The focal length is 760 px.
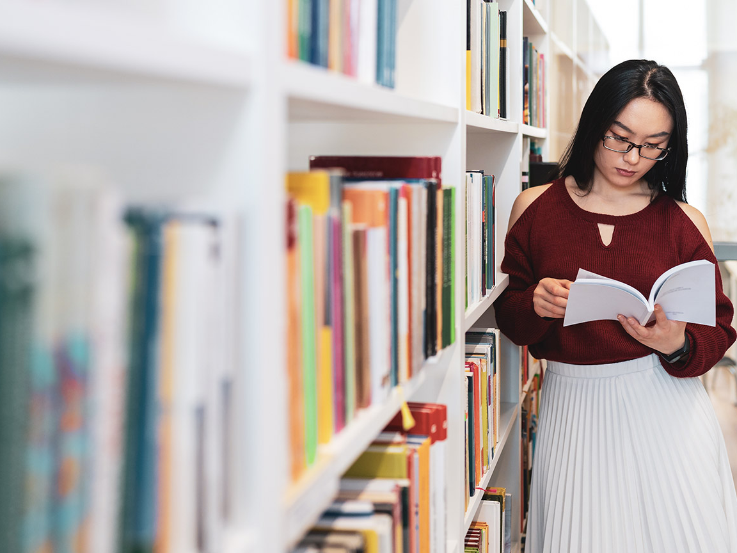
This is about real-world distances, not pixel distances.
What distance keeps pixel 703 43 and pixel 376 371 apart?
2555mm

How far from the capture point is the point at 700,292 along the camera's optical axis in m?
1.49

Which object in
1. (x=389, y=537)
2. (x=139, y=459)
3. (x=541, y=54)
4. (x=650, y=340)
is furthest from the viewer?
(x=541, y=54)

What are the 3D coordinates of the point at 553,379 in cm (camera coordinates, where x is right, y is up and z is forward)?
(47, -26, 190)

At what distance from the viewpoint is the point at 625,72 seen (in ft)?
5.73

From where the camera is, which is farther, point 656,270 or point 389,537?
point 656,270

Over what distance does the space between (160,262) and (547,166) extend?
6.52ft

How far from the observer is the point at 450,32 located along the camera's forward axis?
4.18 feet

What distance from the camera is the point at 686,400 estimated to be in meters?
1.80

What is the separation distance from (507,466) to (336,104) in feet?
5.73

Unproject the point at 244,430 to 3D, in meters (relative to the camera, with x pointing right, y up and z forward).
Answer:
(-0.09, -0.12, 0.58)

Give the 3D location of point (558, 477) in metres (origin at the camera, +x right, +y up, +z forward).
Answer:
(0.47, -0.49, 1.85)

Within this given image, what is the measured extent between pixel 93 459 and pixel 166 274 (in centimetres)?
13

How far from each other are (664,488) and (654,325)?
1.28 ft

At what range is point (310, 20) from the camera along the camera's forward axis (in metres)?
0.79

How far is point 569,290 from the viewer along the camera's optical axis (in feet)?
5.16

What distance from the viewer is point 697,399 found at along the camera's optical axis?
1815 millimetres

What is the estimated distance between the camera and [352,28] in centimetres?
90

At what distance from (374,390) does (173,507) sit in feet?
1.23

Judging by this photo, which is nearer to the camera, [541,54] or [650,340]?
[650,340]

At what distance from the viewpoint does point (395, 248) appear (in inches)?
36.3

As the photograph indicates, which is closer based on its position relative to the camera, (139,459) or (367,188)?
(139,459)

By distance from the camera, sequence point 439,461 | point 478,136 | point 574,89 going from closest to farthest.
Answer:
1. point 439,461
2. point 478,136
3. point 574,89
